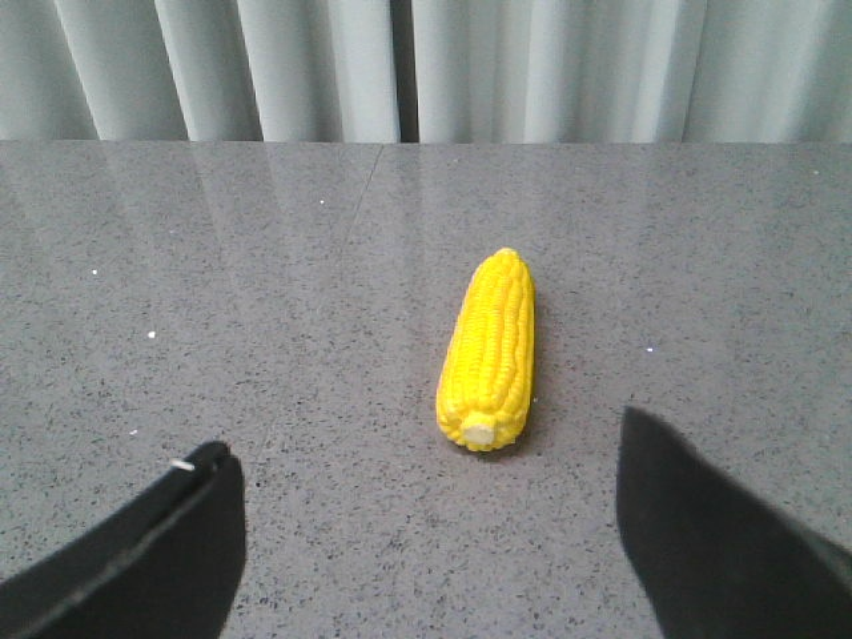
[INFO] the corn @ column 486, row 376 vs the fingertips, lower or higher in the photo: Higher
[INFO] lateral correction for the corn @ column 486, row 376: Right
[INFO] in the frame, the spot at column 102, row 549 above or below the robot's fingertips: Below
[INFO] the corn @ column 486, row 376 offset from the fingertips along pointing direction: 211mm
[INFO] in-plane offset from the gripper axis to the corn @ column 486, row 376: Right by 29mm, down by 85mm
